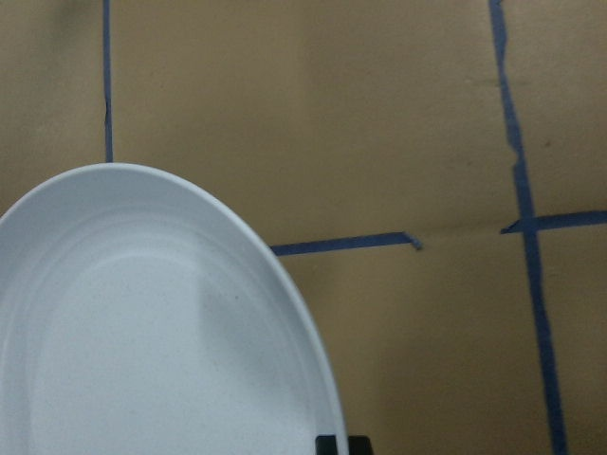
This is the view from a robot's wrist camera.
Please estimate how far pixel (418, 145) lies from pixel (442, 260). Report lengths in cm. 9.5 centimetres.
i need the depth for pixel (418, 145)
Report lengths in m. 0.357 metres.
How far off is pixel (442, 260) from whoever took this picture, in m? 0.343 metres.
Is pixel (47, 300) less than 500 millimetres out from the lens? Yep.
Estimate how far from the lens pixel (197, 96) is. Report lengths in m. 0.447 metres.
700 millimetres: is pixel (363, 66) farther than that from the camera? Nope.
